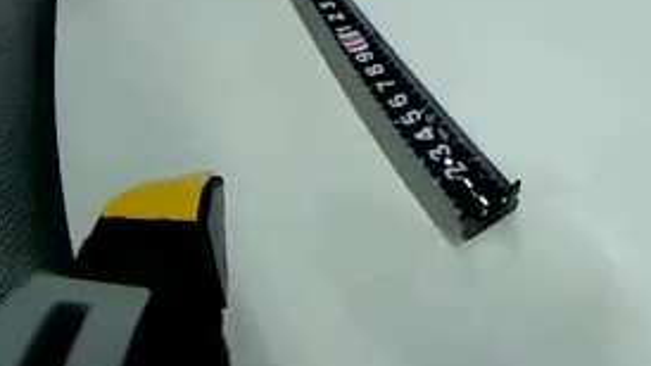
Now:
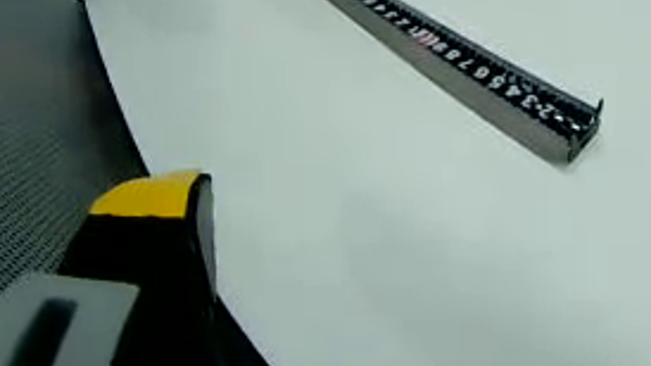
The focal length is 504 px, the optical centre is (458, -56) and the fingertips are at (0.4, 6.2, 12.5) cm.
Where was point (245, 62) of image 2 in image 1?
[176, 24]
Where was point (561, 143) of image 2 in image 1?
[457, 219]
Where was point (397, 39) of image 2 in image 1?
[325, 36]
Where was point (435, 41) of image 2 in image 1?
[362, 48]
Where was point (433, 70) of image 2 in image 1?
[349, 83]
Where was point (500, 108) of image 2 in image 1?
[404, 151]
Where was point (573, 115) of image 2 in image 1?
[485, 185]
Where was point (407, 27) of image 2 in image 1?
[338, 24]
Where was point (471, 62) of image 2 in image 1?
[391, 85]
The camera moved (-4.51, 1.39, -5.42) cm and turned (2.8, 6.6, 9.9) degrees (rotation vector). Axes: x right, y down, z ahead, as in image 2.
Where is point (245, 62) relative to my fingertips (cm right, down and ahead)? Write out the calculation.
Match in image 1: (176, 24)
Lens distortion: too large to triangulate
Depth by eye ≈ 27.7 cm
Right of the camera ≈ -12.7 cm
Down from the camera ≈ 7.1 cm
From the fingertips = (right, down, depth) - fingertips = (-12.7, 7.1, 27.7) - (0.4, 6.2, 12.5) = (-13.1, 0.9, 15.2) cm
Is that point where the fingertips would close? no
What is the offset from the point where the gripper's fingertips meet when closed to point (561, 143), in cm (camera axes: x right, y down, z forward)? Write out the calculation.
Match in image 1: (457, 219)
Lens distortion: noticeable, but triangulation still works here
Corrected for the turn = (457, 219) rotated by (-2.8, -6.6, -9.9) degrees = (449, 253)
Disparity in x = 449 - 561 = -112 px
Pixels from centre = 449 - 458 = -9 px
Depth = (focal length · move right - pixels from centre · move ahead) / disparity = (504 · (-4.51) - (-9) · (-5.42)) / (-112) = (-2273.04 - 48.78) / (-112) = -2321.82 / (-112) = 20.7 cm
Right of the camera ≈ 4.5 cm
Down from the camera ≈ 8.8 cm
From the fingertips = (right, down, depth) - fingertips = (4.5, 8.8, 20.7) - (0.4, 6.2, 12.5) = (4.1, 2.6, 8.2) cm
Is that point where the fingertips would close? no
